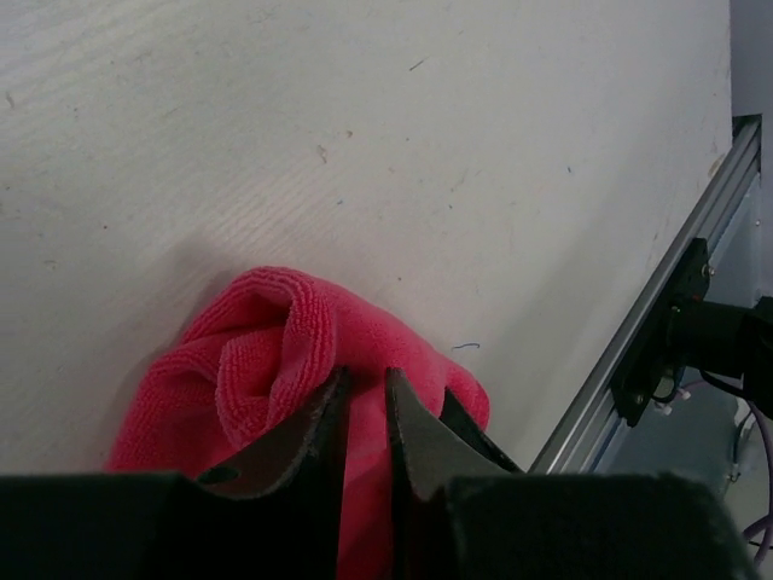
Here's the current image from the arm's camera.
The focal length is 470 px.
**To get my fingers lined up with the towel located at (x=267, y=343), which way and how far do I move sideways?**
Left by 0.029 metres.

